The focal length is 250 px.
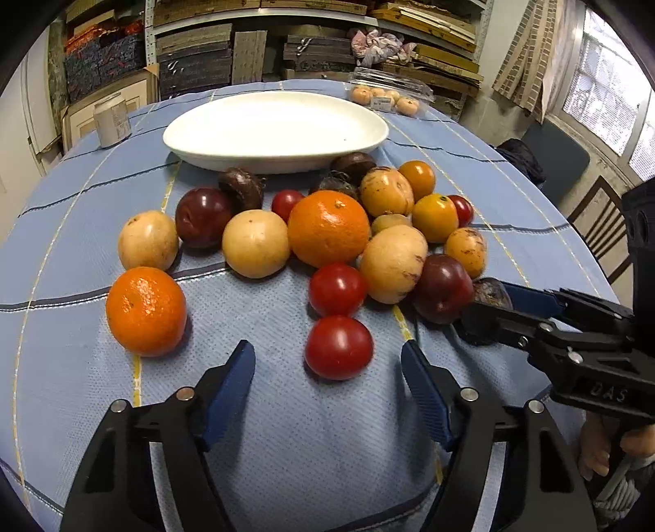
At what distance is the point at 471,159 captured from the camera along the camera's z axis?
1.061 feet

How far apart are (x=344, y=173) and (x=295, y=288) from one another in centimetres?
9.9

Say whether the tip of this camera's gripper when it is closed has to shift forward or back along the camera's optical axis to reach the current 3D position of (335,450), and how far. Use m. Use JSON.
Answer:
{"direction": "back", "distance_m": 0.032}

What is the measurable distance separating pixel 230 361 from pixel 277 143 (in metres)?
0.248

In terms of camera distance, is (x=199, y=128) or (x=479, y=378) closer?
(x=479, y=378)

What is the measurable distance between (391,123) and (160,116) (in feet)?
1.439

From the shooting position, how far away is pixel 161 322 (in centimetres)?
9.6

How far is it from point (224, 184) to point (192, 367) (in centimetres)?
11.3

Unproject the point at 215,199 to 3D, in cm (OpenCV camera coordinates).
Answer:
(-7.0, -4.9, 14.0)

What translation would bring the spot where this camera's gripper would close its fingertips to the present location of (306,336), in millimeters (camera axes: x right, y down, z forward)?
(-12, -4, 2)

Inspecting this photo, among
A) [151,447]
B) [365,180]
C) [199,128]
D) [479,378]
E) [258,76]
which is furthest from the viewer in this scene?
[258,76]

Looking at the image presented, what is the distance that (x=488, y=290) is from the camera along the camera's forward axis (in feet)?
0.454

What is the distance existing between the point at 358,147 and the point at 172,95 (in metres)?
1.350

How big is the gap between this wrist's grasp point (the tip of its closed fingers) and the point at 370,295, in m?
0.035

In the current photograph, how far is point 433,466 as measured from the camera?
94mm

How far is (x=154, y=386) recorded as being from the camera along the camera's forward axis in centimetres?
10.1

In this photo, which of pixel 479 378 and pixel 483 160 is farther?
pixel 483 160

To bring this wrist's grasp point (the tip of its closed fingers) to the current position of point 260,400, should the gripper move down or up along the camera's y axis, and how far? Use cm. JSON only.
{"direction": "down", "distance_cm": 2.4}

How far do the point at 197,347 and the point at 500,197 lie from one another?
1.188 feet

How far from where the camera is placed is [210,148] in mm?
231

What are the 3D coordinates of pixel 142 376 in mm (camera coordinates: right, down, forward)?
(-102, 54, 102)

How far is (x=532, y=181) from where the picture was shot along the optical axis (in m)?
0.888

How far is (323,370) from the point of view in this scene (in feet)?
0.344

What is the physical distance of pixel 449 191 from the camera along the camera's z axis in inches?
9.65

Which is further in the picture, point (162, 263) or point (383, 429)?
point (162, 263)

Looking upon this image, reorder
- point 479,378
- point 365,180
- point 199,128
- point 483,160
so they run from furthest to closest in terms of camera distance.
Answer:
1. point 483,160
2. point 199,128
3. point 365,180
4. point 479,378

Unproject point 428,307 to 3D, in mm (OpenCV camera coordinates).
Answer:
(54, 16, 130)
